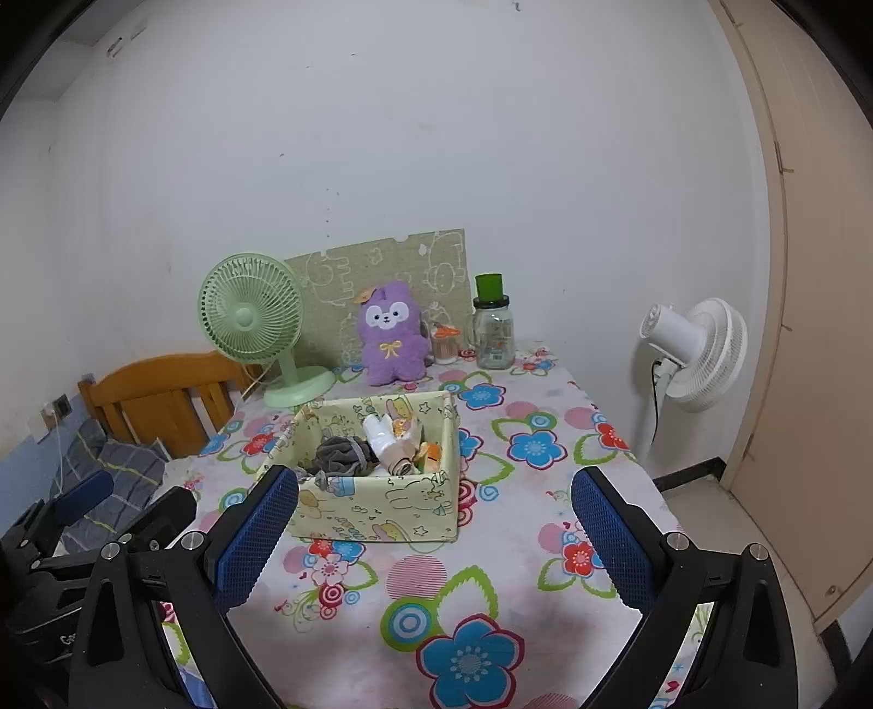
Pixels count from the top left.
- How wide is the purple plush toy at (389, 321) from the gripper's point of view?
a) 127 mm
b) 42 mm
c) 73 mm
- a) 127 mm
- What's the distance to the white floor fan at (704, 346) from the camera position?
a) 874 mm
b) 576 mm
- b) 576 mm
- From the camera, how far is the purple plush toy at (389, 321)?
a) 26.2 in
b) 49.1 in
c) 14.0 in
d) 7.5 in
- a) 26.2 in
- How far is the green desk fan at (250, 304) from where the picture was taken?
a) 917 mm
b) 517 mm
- b) 517 mm
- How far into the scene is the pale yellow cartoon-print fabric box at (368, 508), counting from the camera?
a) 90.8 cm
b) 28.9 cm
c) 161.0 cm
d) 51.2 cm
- b) 28.9 cm
